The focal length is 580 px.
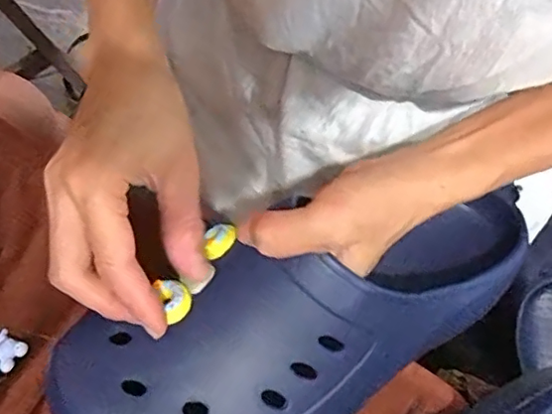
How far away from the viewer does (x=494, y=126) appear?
0.324 meters

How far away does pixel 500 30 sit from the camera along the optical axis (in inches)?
10.69

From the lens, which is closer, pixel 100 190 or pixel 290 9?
pixel 100 190

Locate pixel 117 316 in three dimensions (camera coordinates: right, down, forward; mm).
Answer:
(-77, 53, 276)

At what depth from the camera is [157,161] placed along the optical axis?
27.1 centimetres

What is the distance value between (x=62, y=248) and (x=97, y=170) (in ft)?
0.137

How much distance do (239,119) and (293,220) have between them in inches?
9.10

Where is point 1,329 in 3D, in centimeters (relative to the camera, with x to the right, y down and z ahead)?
(-17.6, 7.8, 35.7)

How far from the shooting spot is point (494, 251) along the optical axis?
363 millimetres

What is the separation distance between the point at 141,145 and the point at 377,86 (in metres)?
0.166

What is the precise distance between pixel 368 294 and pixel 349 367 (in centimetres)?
3.7

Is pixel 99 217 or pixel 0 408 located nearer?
pixel 99 217

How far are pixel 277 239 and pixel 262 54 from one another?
0.212 meters

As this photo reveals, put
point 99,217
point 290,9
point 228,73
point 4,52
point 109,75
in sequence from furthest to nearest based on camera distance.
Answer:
point 4,52, point 228,73, point 290,9, point 109,75, point 99,217

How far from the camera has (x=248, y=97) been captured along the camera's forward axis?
456 millimetres

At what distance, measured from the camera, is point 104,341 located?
0.295 m

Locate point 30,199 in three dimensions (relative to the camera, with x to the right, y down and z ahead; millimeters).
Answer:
(-172, -6, 388)

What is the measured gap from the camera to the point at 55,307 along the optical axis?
0.365 meters

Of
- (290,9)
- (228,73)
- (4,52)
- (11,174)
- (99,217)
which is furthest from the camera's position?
(4,52)

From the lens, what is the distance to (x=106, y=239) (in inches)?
10.02

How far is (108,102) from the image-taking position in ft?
0.886

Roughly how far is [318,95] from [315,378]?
206 mm

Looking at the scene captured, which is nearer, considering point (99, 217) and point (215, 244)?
point (99, 217)
